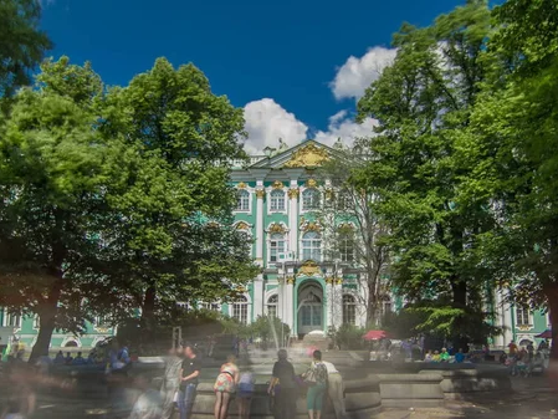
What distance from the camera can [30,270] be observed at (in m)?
21.5

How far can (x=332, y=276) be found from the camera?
48202 millimetres

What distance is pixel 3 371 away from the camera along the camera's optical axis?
22.3m

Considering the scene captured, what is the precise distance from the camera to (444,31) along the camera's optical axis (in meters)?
24.5

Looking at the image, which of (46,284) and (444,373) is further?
(46,284)

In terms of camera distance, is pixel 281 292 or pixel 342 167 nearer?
pixel 342 167

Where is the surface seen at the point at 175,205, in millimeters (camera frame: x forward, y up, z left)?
(24944, 152, 4193)

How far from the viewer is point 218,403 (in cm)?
1069

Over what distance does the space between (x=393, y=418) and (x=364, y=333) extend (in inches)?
980

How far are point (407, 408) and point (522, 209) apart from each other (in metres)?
6.91

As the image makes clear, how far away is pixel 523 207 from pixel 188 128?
49.6ft

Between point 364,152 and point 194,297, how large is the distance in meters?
15.2

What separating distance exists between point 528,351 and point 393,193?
16.7 m

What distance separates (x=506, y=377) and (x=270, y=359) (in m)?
8.09

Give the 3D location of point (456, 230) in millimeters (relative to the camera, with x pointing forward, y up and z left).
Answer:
(23897, -842, -7083)

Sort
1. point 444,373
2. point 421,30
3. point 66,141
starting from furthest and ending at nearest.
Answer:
point 421,30 > point 66,141 > point 444,373

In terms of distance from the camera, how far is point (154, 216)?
2552 cm

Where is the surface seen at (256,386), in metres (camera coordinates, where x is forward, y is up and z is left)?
(12.91, -3.74, 0.47)

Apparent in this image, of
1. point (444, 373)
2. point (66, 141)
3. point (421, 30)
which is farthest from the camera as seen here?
point (421, 30)

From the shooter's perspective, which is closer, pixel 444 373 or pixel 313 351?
pixel 313 351

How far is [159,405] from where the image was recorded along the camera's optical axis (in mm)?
8188

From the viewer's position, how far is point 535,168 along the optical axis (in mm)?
15840

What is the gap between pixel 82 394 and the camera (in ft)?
57.1
